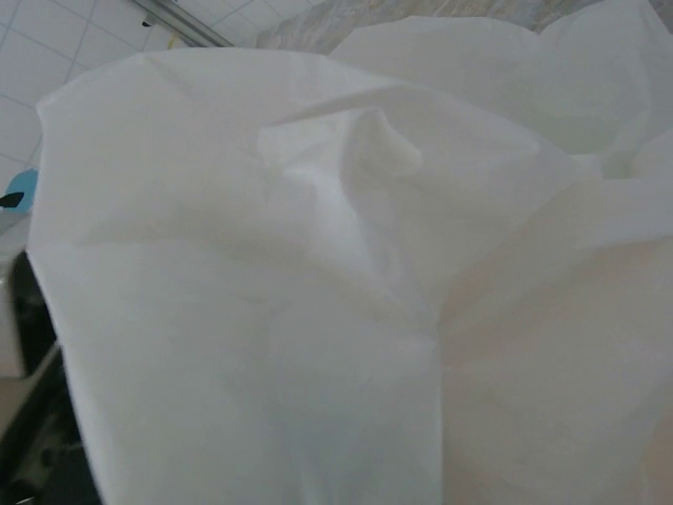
Could you estimate how far point x=22, y=135 is from the camera (millimetres)? Reply in plain English.
It's about 612 millimeters away.

What's the distance between point x=101, y=32 and point x=608, y=16 (millimetres)? Reply in plain English.
Straight line: 716 millimeters.

depth of point x=608, y=16
Report lengths in millimetres. Reply in plain English.
I'd say 252 millimeters.

